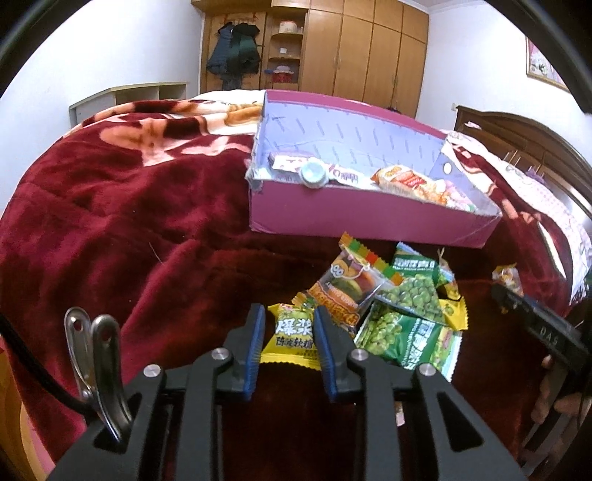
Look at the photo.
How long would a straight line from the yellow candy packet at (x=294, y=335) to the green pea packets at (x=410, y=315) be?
8 cm.
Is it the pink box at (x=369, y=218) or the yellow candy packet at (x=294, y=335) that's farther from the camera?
The pink box.
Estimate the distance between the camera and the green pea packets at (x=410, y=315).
13 cm.
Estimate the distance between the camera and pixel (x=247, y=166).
24 cm.
